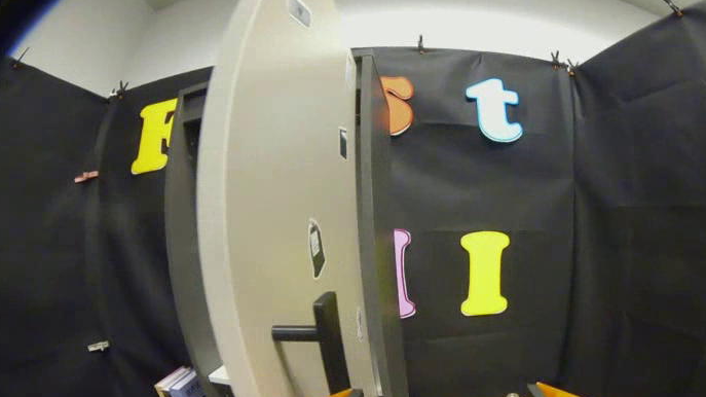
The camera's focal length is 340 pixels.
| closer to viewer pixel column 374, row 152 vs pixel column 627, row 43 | Pixel column 374, row 152 |
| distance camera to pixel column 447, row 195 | 106.0 centimeters |
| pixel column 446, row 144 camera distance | 108.2 centimeters |
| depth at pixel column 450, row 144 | 108.1 centimeters |
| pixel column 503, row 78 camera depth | 111.3 centimeters |
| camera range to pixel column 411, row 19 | 122.2 centimeters |
